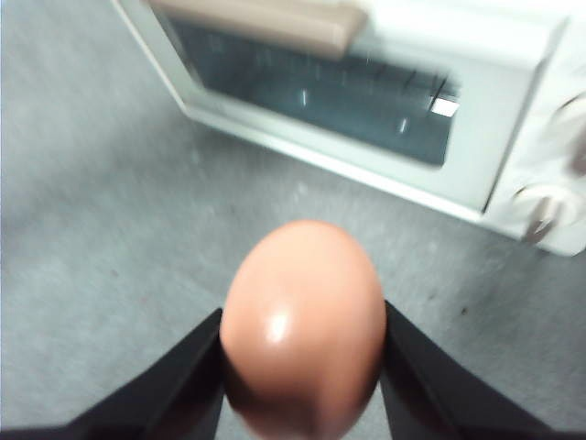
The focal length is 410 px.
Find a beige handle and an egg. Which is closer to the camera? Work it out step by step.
Beige handle: pixel (316, 27), depth ≈ 19.3 cm
Egg: pixel (304, 318), depth ≈ 8.6 cm
Depths: 8.6 < 19.3
Answer: egg
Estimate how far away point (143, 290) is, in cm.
36.8
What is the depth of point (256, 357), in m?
0.086
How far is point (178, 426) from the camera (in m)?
0.080
